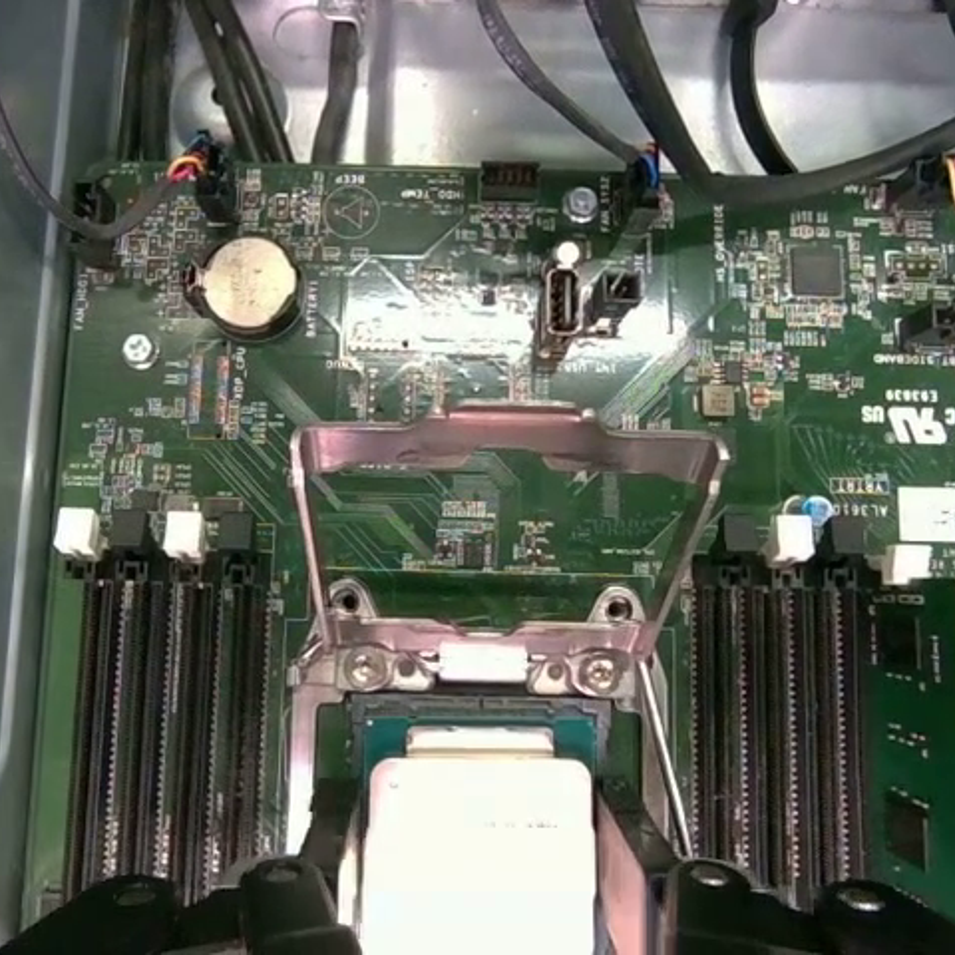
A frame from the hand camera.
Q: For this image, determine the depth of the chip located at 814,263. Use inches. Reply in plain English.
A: The chip located at 814,263 sits 6.8 in from the camera.
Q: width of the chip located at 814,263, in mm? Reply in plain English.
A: The chip located at 814,263 is approximately 11 mm in width.
